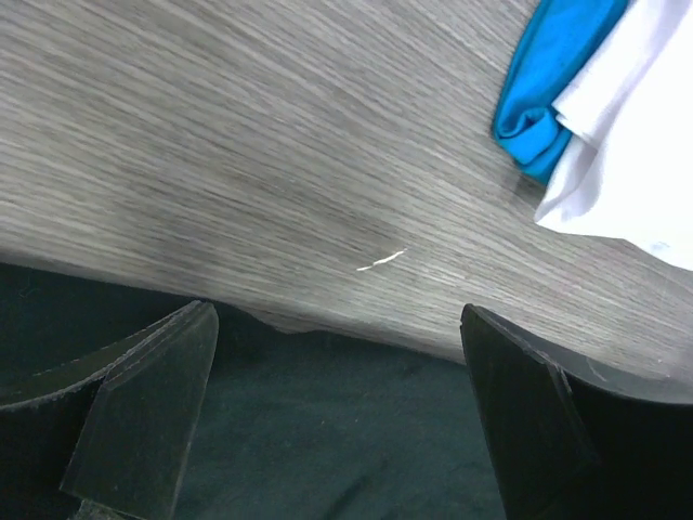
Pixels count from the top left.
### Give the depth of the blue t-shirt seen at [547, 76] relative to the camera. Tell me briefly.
Along the camera's viewing axis, the blue t-shirt seen at [547, 76] is 6.5 inches out.

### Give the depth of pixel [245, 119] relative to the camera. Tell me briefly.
Along the camera's viewing axis, pixel [245, 119] is 5.5 inches out.

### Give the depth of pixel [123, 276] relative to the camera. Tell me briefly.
Along the camera's viewing axis, pixel [123, 276] is 5.5 inches out.

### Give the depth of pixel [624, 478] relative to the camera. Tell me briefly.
Along the camera's viewing axis, pixel [624, 478] is 2.6 inches out.

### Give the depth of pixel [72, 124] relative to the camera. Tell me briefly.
Along the camera's viewing axis, pixel [72, 124] is 4.8 inches out.

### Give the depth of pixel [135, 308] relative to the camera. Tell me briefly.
Along the camera's viewing axis, pixel [135, 308] is 5.5 inches out.

